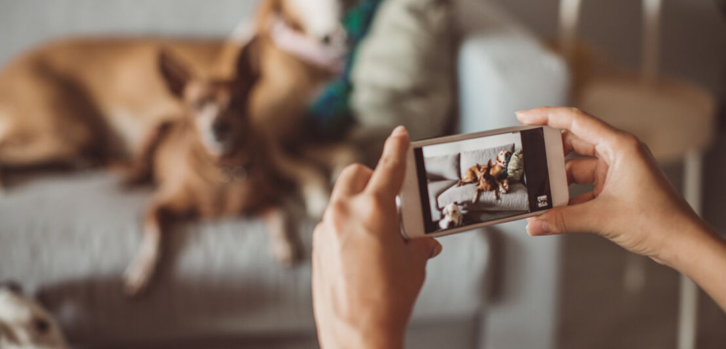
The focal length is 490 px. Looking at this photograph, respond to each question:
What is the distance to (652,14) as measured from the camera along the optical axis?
1767 millimetres

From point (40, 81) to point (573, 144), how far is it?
1436 mm

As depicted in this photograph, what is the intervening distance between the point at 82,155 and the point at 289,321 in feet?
2.59

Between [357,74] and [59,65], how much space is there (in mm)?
892

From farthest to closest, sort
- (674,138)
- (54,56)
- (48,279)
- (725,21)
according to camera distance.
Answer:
1. (725,21)
2. (54,56)
3. (674,138)
4. (48,279)

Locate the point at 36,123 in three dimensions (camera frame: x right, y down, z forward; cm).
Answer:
(-88, -14, 132)

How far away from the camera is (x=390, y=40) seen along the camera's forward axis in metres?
1.15

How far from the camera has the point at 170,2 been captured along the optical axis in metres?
1.56

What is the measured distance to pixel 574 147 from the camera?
1.48ft

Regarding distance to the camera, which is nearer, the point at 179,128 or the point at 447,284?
the point at 447,284

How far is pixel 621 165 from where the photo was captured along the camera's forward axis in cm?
41

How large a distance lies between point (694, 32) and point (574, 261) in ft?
3.72

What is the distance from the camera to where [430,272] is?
82cm

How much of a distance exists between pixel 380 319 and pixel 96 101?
143cm

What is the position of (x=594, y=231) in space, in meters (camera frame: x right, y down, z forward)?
(0.21, 0.05, 0.44)

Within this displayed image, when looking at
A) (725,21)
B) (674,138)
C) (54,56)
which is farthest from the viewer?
(725,21)

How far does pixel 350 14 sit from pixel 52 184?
841 mm

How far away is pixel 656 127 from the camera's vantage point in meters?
1.15

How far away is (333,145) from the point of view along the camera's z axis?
48.7 inches

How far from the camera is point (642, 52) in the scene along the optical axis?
2.05m

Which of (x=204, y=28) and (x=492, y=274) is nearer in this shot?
(x=492, y=274)

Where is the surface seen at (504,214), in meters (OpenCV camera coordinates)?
(0.12, 0.03, 0.41)

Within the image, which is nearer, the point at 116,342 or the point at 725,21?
the point at 116,342
